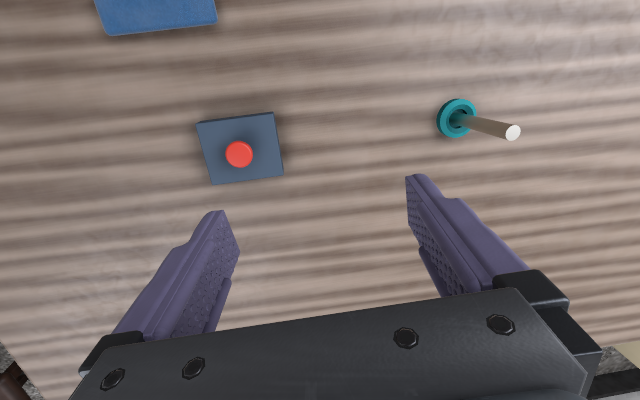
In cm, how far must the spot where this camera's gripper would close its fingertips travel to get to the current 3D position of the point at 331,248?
50.3

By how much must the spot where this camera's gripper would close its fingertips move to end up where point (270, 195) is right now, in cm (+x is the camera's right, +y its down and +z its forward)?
(-9.7, -1.7, 43.0)

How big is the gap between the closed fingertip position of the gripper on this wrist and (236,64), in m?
0.43

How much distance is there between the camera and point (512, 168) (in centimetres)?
61.4

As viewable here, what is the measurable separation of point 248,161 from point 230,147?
0.04m

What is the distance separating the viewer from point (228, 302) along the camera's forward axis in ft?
2.21

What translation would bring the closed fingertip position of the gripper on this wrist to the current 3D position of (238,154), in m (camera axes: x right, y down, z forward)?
(-0.132, -0.083, 0.327)

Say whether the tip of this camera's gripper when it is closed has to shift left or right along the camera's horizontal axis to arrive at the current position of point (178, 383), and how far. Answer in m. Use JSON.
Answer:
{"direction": "left", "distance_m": 0.026}

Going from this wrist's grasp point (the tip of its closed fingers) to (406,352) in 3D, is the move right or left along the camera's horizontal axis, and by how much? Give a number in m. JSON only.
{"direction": "right", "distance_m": 0.017}

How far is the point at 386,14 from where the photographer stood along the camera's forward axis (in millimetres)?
481

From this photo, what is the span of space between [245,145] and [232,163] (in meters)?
0.04

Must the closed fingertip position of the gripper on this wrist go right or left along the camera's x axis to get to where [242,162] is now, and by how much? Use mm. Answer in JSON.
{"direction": "left", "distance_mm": 127}

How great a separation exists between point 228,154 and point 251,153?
0.04m

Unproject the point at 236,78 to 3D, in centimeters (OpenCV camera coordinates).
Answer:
(-14.1, -20.5, 49.5)

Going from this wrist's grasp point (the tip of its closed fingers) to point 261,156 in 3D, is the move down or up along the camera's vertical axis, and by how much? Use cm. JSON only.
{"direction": "up", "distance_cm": 8.5}

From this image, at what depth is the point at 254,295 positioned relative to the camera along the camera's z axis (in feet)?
2.21

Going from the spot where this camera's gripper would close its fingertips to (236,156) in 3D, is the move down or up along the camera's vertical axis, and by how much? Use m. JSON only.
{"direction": "up", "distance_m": 0.080}

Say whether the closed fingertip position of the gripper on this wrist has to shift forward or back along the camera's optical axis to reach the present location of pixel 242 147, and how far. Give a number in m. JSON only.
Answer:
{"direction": "forward", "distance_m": 0.323}

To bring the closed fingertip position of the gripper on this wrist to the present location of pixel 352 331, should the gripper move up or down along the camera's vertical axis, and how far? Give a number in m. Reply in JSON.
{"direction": "down", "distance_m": 0.019}

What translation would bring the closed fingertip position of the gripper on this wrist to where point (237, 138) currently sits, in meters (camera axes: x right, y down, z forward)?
(-0.139, -0.113, 0.346)
